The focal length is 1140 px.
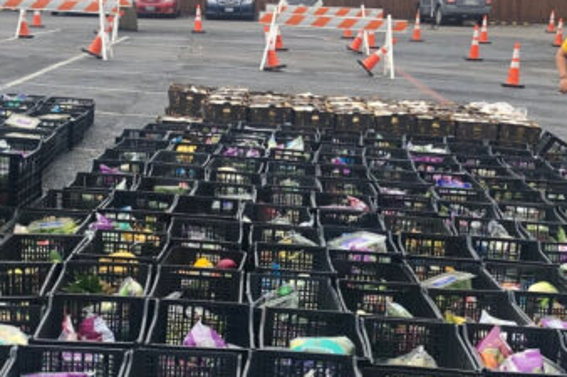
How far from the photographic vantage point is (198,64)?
2133 centimetres

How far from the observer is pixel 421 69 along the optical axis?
23.3 m

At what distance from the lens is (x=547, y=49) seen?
31.9m

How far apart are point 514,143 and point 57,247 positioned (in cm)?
665

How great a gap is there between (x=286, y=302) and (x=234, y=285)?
30 centimetres

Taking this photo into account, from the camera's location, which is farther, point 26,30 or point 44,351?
point 26,30

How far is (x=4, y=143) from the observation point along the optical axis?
943 centimetres

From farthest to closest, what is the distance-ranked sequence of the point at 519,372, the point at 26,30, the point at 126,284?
the point at 26,30 → the point at 126,284 → the point at 519,372

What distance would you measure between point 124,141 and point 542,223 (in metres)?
3.74

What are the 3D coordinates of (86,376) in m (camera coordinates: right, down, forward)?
(-0.75, 0.71, 4.29)

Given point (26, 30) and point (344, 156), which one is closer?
point (344, 156)

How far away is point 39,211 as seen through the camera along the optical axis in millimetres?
6957

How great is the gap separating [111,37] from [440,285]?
20266 mm

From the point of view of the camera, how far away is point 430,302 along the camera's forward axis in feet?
17.4

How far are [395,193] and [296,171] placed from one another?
0.90 metres

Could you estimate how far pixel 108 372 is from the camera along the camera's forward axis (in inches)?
173

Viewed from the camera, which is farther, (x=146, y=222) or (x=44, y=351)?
(x=146, y=222)

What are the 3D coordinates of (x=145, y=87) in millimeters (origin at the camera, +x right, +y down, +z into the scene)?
(-2070, -1504, 17075)

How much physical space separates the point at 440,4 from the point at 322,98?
2706 cm

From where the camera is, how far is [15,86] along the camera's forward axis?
53.6ft

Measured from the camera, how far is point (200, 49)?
82.5 ft

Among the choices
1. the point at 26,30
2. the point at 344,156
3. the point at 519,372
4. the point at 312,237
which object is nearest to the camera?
the point at 519,372

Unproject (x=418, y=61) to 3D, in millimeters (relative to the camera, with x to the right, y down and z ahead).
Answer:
(3007, -2836, 25412)
